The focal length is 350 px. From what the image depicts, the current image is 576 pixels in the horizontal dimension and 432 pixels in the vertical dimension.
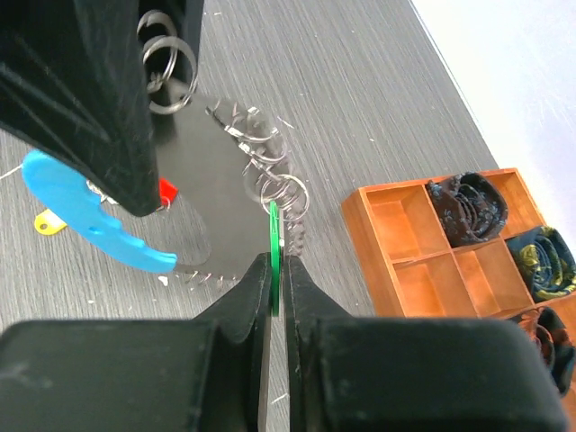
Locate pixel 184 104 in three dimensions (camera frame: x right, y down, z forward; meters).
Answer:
(-0.037, -0.043, 0.131)

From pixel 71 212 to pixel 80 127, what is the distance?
0.076 m

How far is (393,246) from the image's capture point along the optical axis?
42.2cm

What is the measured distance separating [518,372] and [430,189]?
0.406 m

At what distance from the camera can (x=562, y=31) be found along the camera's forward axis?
462mm

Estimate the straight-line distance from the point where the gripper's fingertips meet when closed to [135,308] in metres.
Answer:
0.220

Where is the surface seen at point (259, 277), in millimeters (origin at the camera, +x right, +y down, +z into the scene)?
(-8, 19, 114)

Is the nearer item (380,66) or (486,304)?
(486,304)

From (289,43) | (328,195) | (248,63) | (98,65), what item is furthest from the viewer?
(289,43)

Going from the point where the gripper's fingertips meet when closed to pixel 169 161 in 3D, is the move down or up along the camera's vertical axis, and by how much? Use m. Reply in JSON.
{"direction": "up", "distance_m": 0.043}

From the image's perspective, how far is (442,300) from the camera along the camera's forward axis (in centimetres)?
40.8

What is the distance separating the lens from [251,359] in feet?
0.221

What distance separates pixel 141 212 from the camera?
5.52 inches

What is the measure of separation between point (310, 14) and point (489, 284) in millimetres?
461

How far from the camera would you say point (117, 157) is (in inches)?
4.73

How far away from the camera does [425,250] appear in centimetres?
42.2

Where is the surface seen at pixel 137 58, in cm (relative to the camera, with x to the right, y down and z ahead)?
(-4.0, -4.5, 9.7)

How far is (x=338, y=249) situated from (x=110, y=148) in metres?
0.314

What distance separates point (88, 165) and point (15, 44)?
1.63 inches

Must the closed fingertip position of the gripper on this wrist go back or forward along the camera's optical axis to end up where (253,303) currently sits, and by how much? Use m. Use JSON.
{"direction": "back", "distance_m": 0.058}

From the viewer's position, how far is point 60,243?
316mm

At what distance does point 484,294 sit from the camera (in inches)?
17.14

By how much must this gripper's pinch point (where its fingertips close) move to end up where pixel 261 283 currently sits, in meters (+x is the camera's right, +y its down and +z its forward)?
(-0.005, 0.002, -0.040)

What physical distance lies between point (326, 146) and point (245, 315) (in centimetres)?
39.1

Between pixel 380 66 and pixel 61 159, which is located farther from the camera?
pixel 380 66

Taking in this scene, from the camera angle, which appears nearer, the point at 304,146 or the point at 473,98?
the point at 304,146

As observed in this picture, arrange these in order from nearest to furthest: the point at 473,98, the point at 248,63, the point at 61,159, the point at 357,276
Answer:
the point at 61,159 < the point at 357,276 < the point at 248,63 < the point at 473,98
